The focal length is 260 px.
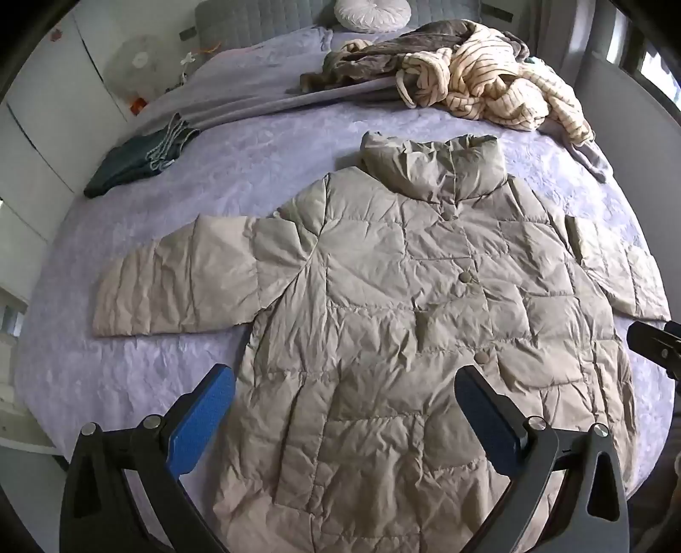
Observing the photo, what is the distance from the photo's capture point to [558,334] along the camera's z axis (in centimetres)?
23.3

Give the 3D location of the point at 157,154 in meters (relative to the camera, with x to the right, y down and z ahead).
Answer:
(-0.466, -0.342, 0.469)

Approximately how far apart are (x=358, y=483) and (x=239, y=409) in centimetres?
14.3

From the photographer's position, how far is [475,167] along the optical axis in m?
0.319

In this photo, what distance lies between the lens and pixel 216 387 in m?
0.090

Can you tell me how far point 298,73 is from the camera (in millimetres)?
607

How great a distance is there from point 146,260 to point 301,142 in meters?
0.357

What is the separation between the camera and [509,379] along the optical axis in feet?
0.715

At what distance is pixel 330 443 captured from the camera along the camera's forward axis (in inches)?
8.57

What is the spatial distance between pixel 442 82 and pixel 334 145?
0.275 meters

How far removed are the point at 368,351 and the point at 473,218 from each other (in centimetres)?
24.1

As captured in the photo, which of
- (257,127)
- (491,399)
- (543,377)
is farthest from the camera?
(257,127)

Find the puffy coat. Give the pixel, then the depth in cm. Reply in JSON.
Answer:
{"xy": [383, 306], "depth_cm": 28.4}

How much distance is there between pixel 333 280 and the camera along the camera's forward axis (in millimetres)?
301

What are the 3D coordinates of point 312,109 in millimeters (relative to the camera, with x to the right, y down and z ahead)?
(-73, -429, 514)

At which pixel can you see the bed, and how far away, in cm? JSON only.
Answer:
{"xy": [157, 212], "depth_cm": 40.4}

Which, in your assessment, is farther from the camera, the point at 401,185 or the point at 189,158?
the point at 189,158

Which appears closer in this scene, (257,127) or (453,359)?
(453,359)

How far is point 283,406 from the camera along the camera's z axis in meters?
0.240
